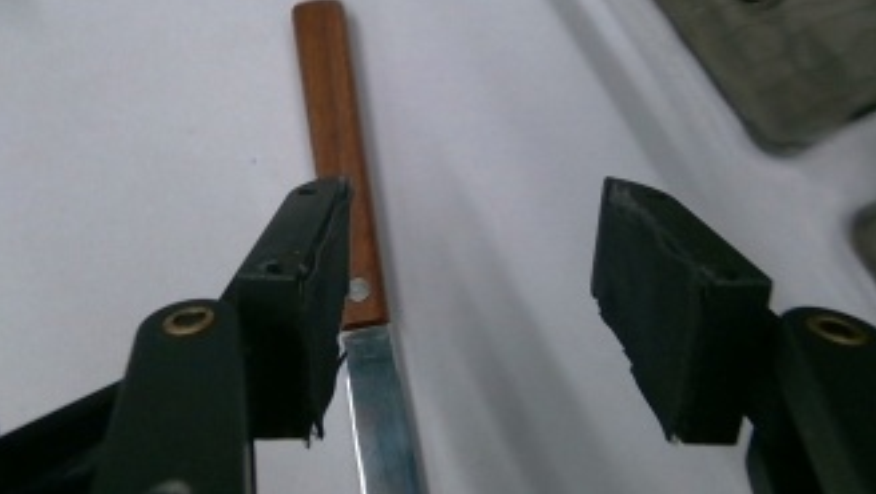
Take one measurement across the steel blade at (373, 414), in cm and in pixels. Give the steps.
Real span ≈ 1.5 cm
Opposite edges: (352, 418), (410, 409)
Span in pixels = √((410 − 352)² + (418 − 409)²) = 59 px
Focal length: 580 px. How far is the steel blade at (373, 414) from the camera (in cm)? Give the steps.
Distance from the camera = focal length × real span / span in pixels = 580 × 1.5 / 59 = 14.7 cm
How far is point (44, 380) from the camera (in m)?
0.155
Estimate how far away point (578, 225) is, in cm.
16.3
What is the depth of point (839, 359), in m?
0.061
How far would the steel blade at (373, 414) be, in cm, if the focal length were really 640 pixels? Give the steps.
Distance from the camera = focal length × real span / span in pixels = 640 × 1.5 / 59 = 16.3 cm
